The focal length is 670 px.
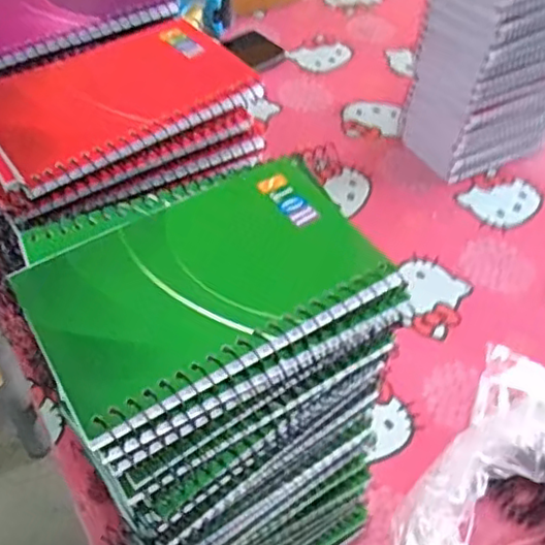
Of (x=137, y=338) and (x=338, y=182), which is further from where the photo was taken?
(x=338, y=182)

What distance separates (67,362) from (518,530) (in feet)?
1.212

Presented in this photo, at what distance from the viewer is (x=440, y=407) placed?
1.786 feet

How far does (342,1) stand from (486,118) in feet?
1.298

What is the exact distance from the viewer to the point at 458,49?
24.85 inches

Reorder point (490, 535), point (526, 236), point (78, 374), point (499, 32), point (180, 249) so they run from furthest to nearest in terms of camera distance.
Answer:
point (526, 236) > point (499, 32) > point (490, 535) > point (180, 249) > point (78, 374)

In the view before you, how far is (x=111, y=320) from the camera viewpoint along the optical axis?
253 mm

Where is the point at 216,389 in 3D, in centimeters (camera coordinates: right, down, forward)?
(-2.0, 4.2, 24.0)

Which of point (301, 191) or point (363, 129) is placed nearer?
point (301, 191)

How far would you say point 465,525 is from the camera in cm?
43.2

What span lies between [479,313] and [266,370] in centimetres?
40.3

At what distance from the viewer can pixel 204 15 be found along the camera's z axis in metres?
0.866

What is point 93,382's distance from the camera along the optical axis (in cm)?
23.9

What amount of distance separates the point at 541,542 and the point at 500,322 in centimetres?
19.1

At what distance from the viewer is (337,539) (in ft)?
1.461

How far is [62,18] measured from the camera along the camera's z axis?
38.0cm

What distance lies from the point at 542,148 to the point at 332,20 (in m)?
0.353

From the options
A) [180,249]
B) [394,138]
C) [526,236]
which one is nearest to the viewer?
[180,249]

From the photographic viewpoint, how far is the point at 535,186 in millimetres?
713

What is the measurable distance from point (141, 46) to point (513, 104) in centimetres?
43.3

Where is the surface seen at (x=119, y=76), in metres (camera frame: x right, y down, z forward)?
(-0.082, -0.105, 0.354)

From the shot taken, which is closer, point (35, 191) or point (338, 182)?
point (35, 191)

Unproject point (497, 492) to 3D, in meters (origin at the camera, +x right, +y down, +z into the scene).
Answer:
(0.158, 0.156, 0.492)
